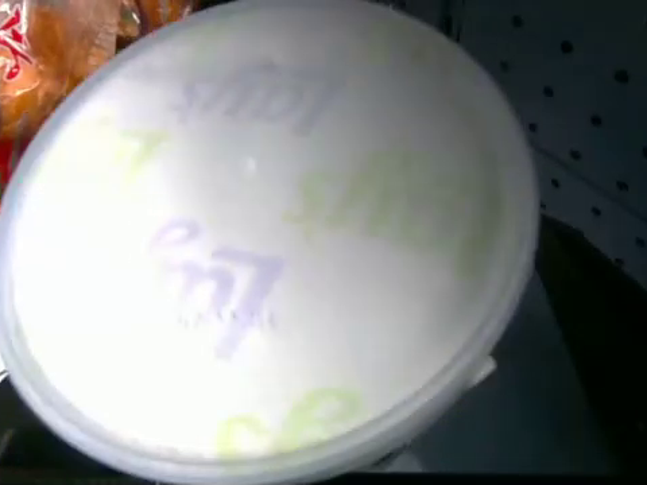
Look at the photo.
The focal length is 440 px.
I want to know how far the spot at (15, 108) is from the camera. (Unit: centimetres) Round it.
Seen from the camera, the spot at (15, 108) lies at a depth of 29 cm.
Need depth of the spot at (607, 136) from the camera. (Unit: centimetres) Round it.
Measured from the camera, the spot at (607, 136) is 20 cm away.
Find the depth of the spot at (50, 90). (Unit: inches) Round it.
The distance between the lens and the spot at (50, 90) is 11 in.
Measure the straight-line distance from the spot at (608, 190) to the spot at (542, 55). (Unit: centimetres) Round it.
The direct distance between the spot at (608, 190) and the spot at (542, 55) works out to 7 cm.
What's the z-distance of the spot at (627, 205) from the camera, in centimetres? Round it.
The depth of the spot at (627, 205) is 22 cm.
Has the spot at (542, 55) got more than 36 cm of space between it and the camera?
no
